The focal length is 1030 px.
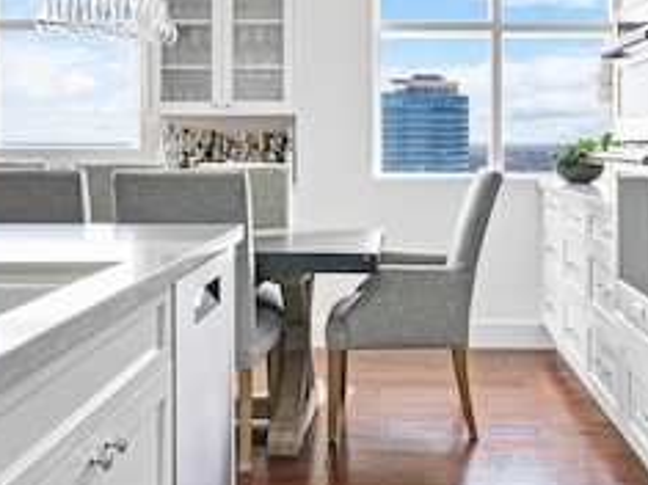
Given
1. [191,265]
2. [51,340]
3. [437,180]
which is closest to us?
[51,340]

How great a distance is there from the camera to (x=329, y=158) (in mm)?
5573

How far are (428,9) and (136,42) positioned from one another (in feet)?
5.32

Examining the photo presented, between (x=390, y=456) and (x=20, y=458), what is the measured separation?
2524mm

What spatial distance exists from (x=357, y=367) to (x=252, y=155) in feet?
4.99

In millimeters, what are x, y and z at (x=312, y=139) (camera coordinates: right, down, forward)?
(-59, -569, 5576)

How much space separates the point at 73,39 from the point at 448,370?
3.08 m

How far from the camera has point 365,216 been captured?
5.59 m

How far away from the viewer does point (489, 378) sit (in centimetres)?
475

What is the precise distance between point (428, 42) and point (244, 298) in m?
2.85

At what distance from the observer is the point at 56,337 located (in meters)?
1.21

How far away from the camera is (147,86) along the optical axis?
583 centimetres

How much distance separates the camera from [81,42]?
618 centimetres

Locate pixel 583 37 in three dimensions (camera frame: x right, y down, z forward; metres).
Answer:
(1.45, -1.15, 5.64)

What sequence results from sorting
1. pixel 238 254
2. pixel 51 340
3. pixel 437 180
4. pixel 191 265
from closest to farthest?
1. pixel 51 340
2. pixel 191 265
3. pixel 238 254
4. pixel 437 180

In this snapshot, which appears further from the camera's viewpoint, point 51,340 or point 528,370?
point 528,370

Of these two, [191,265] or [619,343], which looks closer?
[191,265]

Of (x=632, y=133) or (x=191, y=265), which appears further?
(x=632, y=133)

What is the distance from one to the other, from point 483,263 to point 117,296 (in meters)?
4.27

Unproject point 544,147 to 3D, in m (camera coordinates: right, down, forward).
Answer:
(1.24, -0.54, 5.71)

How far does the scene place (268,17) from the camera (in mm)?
5755

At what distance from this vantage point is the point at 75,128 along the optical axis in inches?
245

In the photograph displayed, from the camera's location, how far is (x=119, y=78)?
617 centimetres
